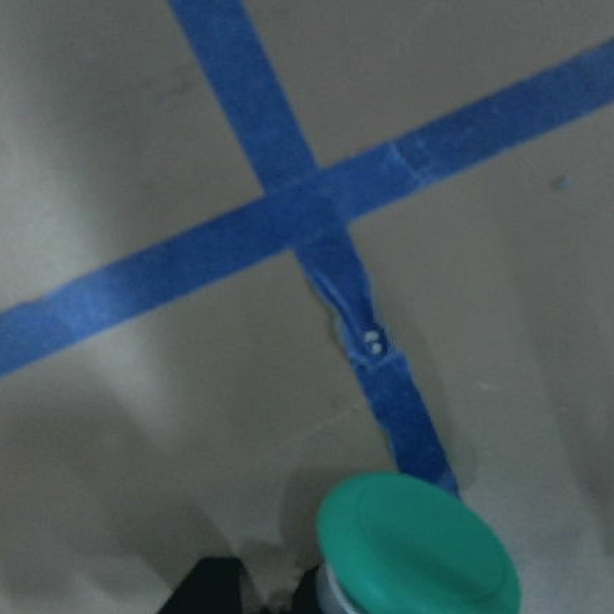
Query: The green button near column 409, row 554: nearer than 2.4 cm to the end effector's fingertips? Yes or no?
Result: No
